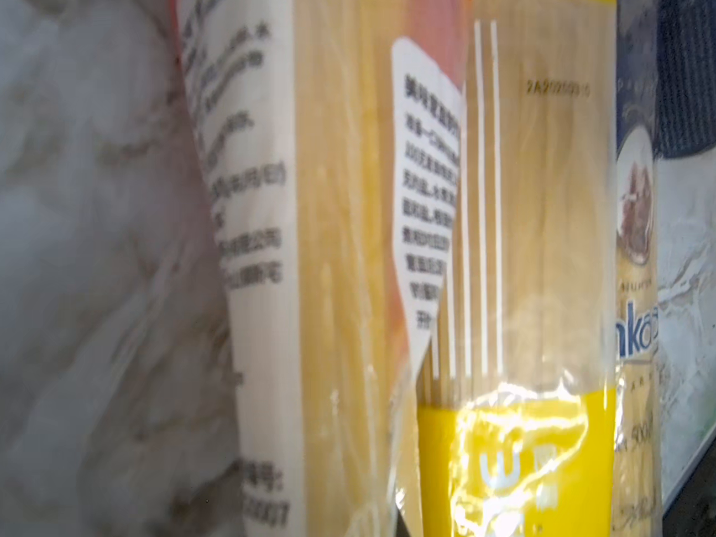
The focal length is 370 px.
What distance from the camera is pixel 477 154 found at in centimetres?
13.1

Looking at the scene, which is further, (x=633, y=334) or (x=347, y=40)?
(x=633, y=334)

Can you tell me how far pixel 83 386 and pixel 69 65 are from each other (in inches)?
2.88

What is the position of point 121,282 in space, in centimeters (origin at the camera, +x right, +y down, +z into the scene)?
(-6.2, 0.4, 9.3)

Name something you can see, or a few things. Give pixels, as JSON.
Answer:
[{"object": "red-ended bag", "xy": [328, 244]}]

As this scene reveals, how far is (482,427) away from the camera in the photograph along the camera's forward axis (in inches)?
5.09

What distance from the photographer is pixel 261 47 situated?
5.9 cm

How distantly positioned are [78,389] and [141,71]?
0.255 ft

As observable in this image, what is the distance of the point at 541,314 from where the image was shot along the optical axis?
14.0 cm

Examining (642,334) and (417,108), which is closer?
(417,108)

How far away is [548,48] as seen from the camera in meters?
0.140

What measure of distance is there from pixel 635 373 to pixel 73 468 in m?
0.222

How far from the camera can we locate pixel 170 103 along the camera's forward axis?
0.102m

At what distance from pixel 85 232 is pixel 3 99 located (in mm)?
31

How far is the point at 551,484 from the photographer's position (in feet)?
0.441

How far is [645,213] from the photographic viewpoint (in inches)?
7.12

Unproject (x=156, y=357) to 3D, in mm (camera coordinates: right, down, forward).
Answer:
(-55, 23, 97)

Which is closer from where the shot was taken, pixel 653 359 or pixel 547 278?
pixel 547 278
